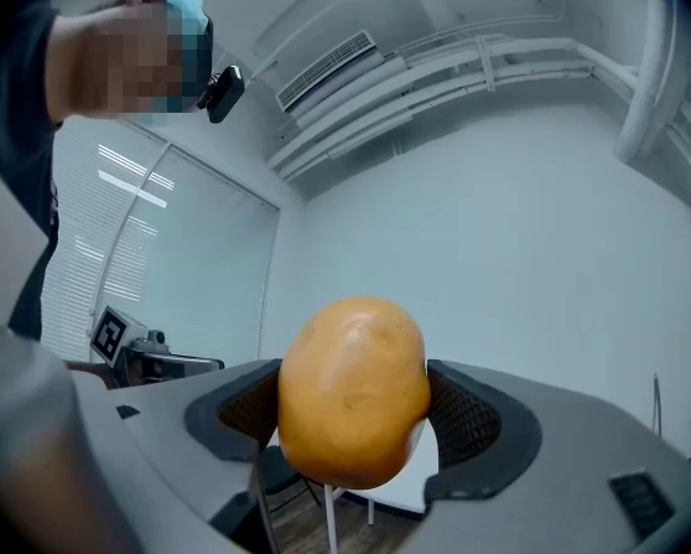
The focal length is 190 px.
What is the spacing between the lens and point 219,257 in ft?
4.210

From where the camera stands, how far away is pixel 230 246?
1362 mm

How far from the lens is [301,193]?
2.044m

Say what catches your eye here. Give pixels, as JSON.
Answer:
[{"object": "orange-brown potato", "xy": [353, 389]}]

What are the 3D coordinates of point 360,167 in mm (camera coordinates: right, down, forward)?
(146, -1109, 1725)

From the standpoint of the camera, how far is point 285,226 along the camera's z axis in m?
1.810

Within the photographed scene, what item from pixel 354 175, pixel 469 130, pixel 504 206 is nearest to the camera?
pixel 504 206

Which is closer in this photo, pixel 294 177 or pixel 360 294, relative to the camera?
pixel 360 294

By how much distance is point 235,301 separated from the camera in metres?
1.333

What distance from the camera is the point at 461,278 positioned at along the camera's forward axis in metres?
0.940

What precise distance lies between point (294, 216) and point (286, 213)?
9.6cm

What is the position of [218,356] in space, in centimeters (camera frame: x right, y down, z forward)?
(-90.3, 56.3, 115.1)

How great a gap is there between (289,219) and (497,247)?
180.4 centimetres

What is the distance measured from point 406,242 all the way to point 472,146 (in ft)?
3.070

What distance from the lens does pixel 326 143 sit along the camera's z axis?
1.482m

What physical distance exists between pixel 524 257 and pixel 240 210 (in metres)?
2.043

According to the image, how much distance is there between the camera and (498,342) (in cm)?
74.1

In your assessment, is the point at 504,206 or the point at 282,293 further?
the point at 282,293
